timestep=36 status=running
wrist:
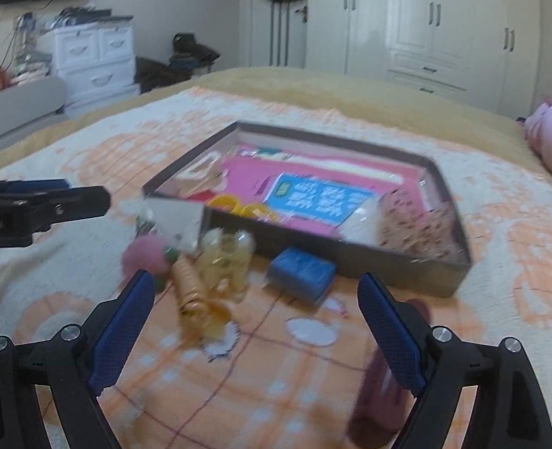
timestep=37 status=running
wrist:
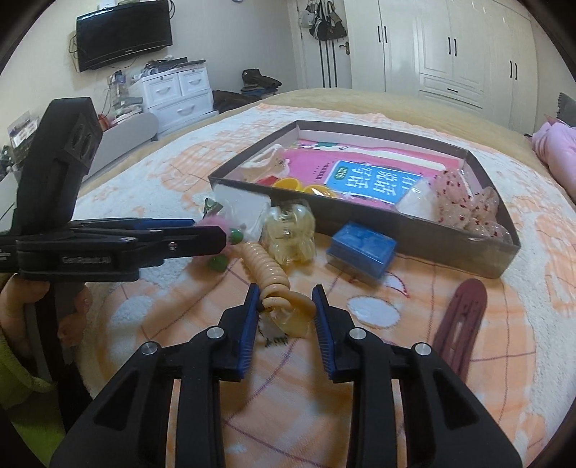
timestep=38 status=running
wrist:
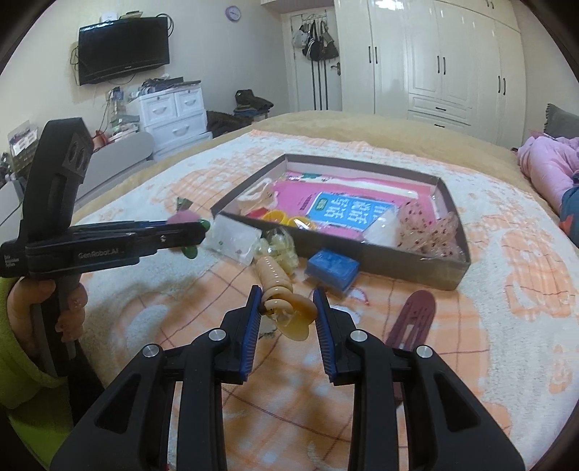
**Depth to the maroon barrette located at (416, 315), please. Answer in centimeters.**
Estimated at 15.7 cm.

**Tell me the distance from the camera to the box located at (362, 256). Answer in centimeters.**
It's about 20.5 cm away.

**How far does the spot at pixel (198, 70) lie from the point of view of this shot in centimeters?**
153.2 cm, roughly.

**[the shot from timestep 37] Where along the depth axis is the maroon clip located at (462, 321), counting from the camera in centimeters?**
That's 10.2 cm.

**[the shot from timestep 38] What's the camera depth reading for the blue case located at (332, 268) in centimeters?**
Close to 19.3 cm.

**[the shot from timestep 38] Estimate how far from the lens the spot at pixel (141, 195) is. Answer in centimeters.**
Somewhere near 41.6 cm.

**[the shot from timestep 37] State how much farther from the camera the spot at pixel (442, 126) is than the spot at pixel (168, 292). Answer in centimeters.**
The spot at pixel (442, 126) is 34.3 cm farther back.

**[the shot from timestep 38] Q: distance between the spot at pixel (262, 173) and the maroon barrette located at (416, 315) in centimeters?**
roughly 30.9 cm

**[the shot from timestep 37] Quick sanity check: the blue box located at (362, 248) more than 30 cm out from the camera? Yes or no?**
no

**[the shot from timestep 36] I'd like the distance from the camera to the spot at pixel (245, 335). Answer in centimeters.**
Depth: 17.3 cm.

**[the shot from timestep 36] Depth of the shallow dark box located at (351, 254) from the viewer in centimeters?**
The depth is 20.9 cm.

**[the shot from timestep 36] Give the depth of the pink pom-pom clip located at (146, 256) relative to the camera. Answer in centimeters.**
Approximately 18.2 cm.

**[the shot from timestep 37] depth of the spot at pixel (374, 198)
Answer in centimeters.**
Roughly 21.6 cm.

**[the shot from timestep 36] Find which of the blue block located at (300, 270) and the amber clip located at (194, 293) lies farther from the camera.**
I'd go with the blue block.

